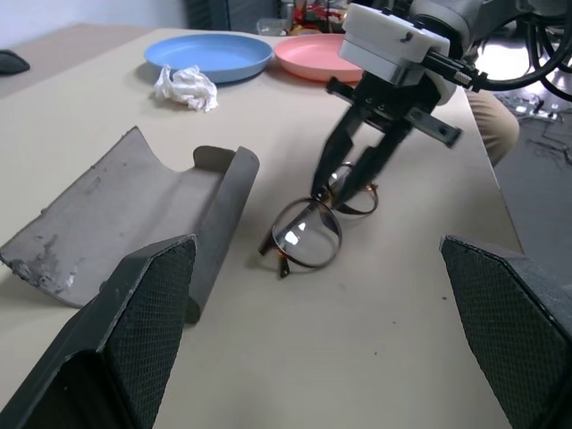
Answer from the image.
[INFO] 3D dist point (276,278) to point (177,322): 14.0 cm
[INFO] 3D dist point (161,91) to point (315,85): 20.6 cm
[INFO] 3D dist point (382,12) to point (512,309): 16.4 cm
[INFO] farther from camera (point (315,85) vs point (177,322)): Point (315,85)
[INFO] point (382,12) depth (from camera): 17.9 cm
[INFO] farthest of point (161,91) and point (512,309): Point (161,91)
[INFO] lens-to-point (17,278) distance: 22.0 cm
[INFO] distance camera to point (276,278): 22.3 cm
